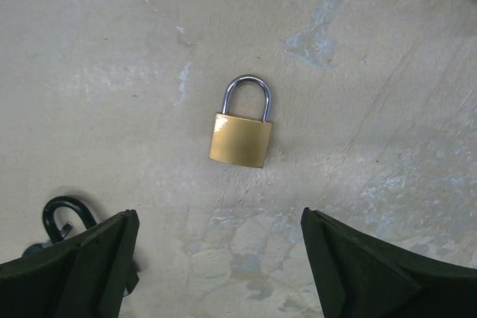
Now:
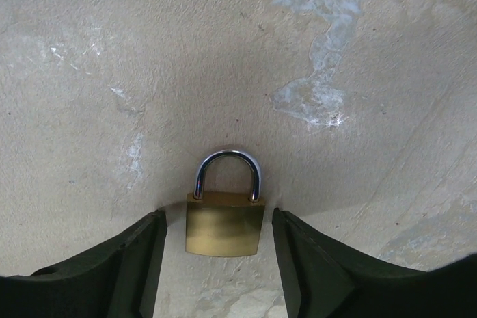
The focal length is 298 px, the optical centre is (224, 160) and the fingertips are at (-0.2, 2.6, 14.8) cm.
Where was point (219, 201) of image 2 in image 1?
[238, 118]
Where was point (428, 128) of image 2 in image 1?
[399, 78]
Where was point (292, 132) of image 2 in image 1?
[296, 70]
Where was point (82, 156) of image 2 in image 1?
[146, 76]
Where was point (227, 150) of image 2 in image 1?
[249, 77]
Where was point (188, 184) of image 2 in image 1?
[218, 106]
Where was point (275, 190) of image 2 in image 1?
[282, 118]
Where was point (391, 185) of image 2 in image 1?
[372, 124]
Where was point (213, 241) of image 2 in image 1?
[231, 150]
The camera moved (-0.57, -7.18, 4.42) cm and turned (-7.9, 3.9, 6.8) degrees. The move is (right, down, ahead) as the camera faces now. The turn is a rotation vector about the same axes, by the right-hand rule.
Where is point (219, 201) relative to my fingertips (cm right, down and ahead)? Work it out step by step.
In image 1: (238, 118)
Lens distortion: small
Without the rotation = (238, 118) rotated by (7.9, -3.9, -6.8) degrees = (210, 75)
Shift in y = 75 − 201 = -126 px
Pixels from centre = 75 − 160 = -85 px
Depth = (focal length × move down − pixels from centre × move ahead) ÷ shift = (298 × (-7.18) − (-85) × 4.42) ÷ (-126) = (-2139.64 − (-375.7)) ÷ (-126) = -1763.94 ÷ (-126) = 14.0 cm
Right of the camera = (x − centre x) × depth ÷ focal length = (219 − 224) × 14.0 ÷ 298 = -0.2 cm
Down from the camera = (y − centre y) × depth ÷ focal length = (201 − 160) × 14.0 ÷ 298 = 1.9 cm
From the fingertips = (right, down, depth) − fingertips = (-0.2, 1.9, 14.0) − (-0.2, 2.6, 14.8) = (0.0, -0.7, -0.8) cm
Between the fingers? maybe
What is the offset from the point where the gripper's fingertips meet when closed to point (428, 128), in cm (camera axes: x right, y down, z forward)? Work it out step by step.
In image 1: (399, 78)
Lens distortion: small
Without the rotation = (399, 78) rotated by (7.9, -3.9, -6.8) degrees = (368, 16)
Shift in y = 16 − 128 = -112 px
Pixels from centre = 16 − 160 = -144 px
Depth = (focal length × move down − pixels from centre × move ahead) ÷ shift = (298 × (-7.18) − (-144) × 4.42) ÷ (-112) = (-2139.64 − (-636.48)) ÷ (-112) = -1503.16 ÷ (-112) = 13.4 cm
Right of the camera = (x − centre x) × depth ÷ focal length = (428 − 224) × 13.4 ÷ 298 = 9.2 cm
Down from the camera = (y − centre y) × depth ÷ focal length = (128 − 160) × 13.4 ÷ 298 = -1.4 cm
From the fingertips = (right, down, depth) − fingertips = (9.2, -1.4, 13.4) − (-0.2, 2.6, 14.8) = (9.4, -4.0, -1.4) cm
Between the fingers? no
